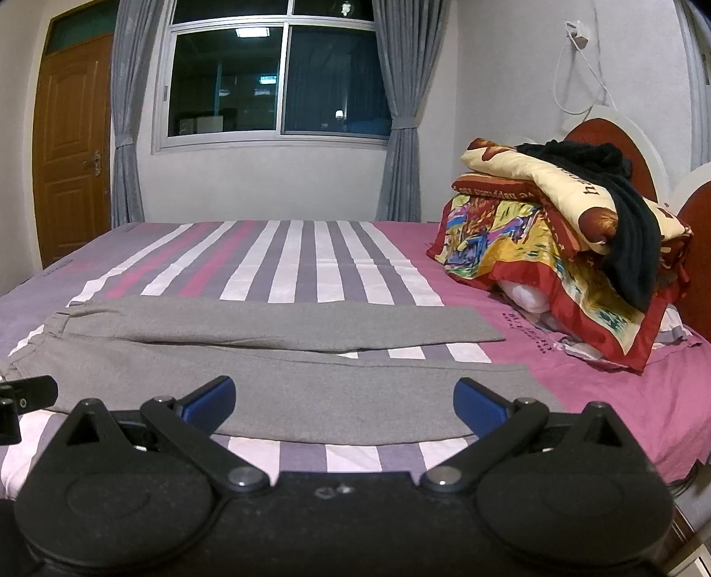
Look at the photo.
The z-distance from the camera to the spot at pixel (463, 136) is 81 in.
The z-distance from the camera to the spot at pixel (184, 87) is 70 in.
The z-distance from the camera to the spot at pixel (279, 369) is 18 in.
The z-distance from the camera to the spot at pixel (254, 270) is 33 in.
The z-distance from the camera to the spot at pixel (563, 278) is 24 in.
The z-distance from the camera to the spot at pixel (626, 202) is 20 in.
